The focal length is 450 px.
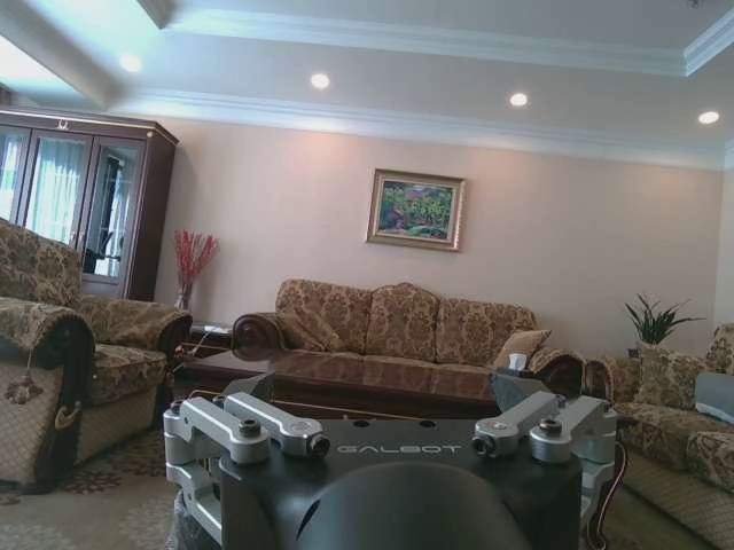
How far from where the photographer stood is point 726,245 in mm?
3694

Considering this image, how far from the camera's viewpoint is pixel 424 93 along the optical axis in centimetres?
352.5

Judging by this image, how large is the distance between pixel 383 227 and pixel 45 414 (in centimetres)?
278.7

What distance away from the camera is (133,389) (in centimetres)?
198.8

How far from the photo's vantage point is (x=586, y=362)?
8.880 feet

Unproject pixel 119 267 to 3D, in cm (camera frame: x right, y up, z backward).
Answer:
(-190.6, 8.2, -353.1)

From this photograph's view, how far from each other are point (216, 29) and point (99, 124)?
52.33 inches

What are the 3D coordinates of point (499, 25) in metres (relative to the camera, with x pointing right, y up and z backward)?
(0.861, 1.573, -2.775)

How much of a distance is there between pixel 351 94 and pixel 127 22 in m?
1.658

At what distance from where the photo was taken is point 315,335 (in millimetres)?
3047

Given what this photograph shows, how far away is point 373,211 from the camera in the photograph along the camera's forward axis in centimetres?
386.4

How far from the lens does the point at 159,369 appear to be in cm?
218.5

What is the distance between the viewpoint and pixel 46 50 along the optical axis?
3.279 meters

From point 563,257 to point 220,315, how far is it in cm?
295.6

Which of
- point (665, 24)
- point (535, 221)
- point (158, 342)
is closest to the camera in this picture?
point (158, 342)

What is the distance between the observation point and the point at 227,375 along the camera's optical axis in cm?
165.7

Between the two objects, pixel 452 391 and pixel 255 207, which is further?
pixel 255 207

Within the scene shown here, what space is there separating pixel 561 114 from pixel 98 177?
3.753 m

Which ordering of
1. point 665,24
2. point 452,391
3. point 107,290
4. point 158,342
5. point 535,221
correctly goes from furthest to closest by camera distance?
1. point 535,221
2. point 107,290
3. point 665,24
4. point 158,342
5. point 452,391

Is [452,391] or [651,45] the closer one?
[452,391]

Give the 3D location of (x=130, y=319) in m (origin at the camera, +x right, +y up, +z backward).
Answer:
(-1.232, -0.220, -2.385)

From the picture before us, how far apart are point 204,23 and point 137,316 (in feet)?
6.588

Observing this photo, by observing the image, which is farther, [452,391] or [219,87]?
[219,87]
